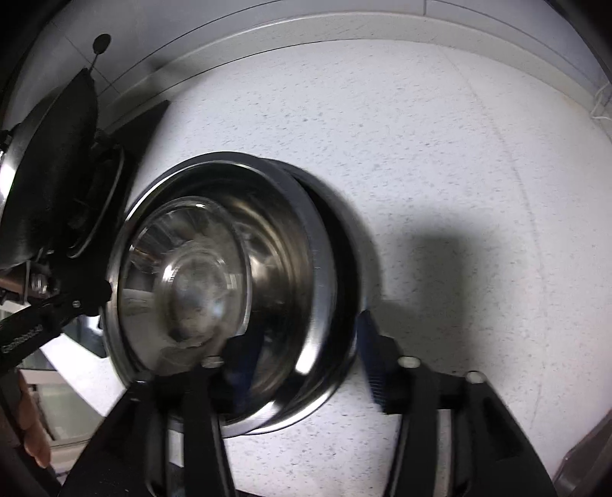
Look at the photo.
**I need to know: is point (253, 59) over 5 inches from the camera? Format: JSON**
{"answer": true}

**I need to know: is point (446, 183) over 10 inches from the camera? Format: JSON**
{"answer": false}

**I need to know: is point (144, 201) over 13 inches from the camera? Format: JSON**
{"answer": false}

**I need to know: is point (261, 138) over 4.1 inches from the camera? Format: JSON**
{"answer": true}

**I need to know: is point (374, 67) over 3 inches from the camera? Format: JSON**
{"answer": true}

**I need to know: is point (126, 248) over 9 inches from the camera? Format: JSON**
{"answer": false}

